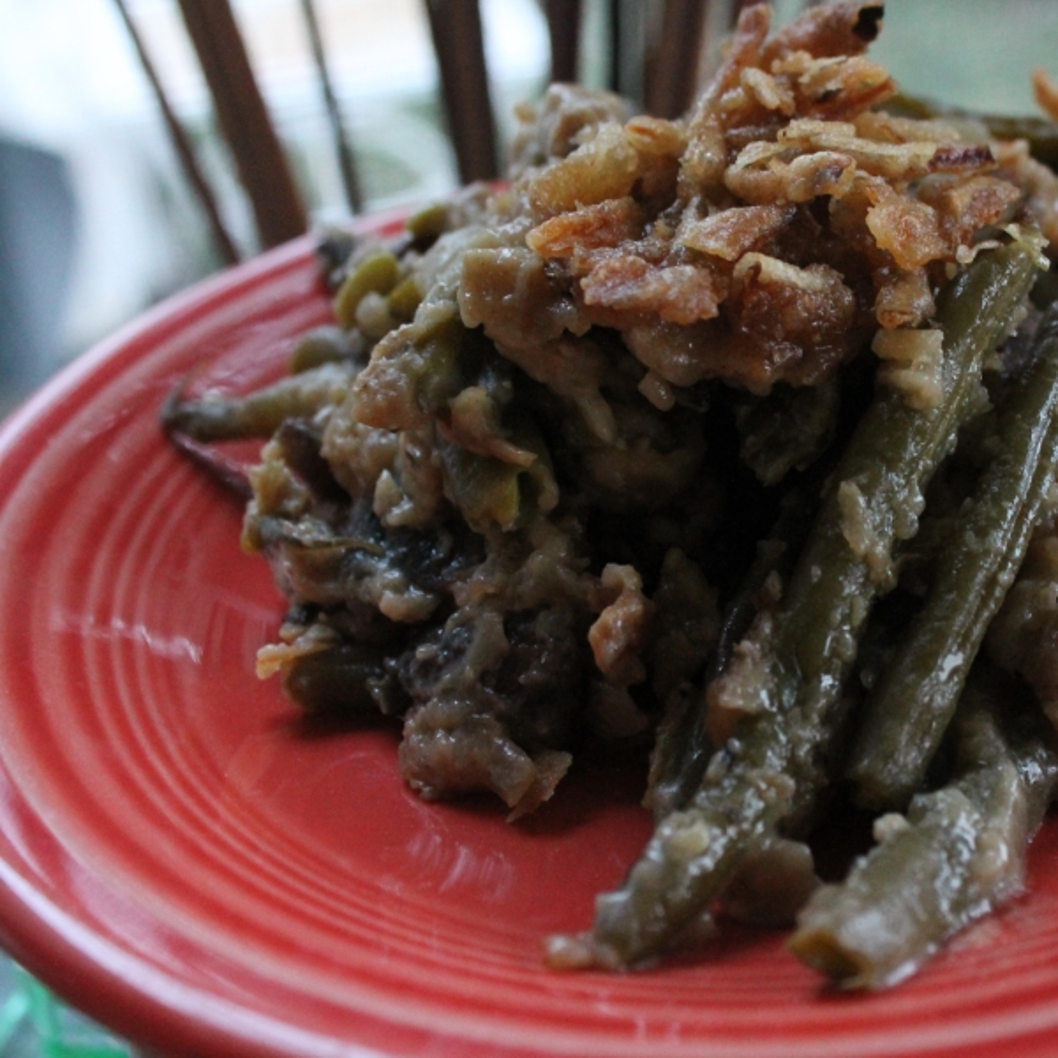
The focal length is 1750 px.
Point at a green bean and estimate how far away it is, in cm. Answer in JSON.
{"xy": [810, 640], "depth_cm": 17.2}
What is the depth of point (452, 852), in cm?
18.1
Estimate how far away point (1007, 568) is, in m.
0.178
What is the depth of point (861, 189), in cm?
17.9
